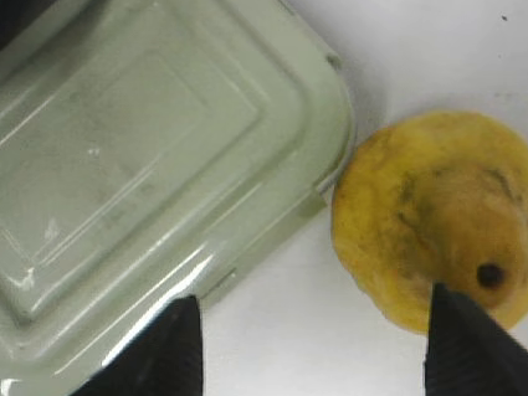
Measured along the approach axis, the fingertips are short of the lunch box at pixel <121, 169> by 0.070m.
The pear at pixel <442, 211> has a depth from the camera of 0.154m.
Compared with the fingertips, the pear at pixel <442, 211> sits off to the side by 0.033m right.
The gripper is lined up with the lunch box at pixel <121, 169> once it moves 0.056m left and 0.009m up.
